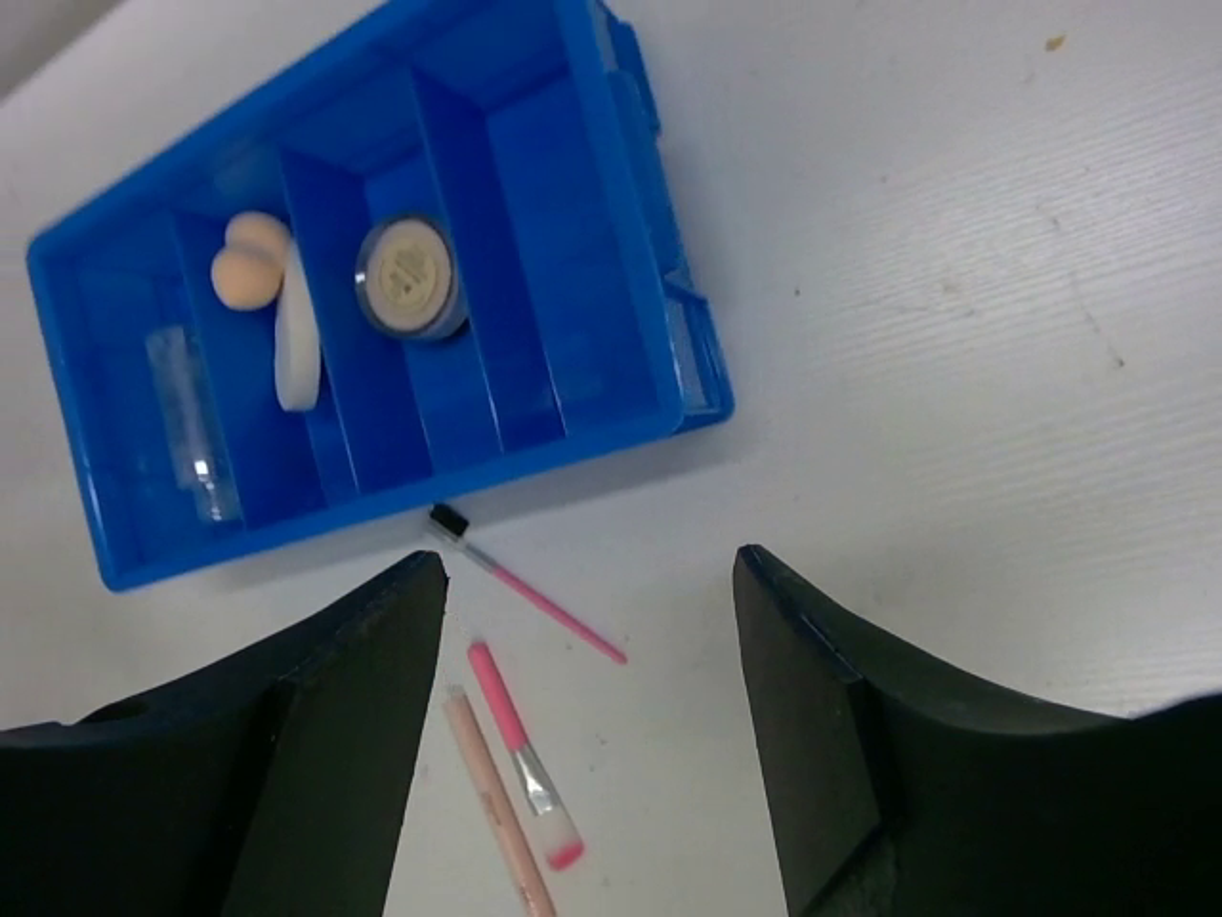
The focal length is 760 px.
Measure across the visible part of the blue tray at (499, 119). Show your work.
Real size ≈ 19.5 cm
Edge pixels: (300, 62), (424, 503)
Size in pixels = √((424 - 300)² + (503 - 62)²) = 458 px
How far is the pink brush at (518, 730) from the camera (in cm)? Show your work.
Real size ≈ 12.2 cm
Edge pixels: (485, 645), (570, 864)
Size in pixels = √((570 - 485)² + (864 - 645)²) = 235 px
Depth = focal length · real size / size in pixels = 760 · 12.2 / 235 = 39.5 cm
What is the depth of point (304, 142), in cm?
36.1
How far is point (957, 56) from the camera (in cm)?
29.1
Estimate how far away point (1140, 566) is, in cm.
28.0
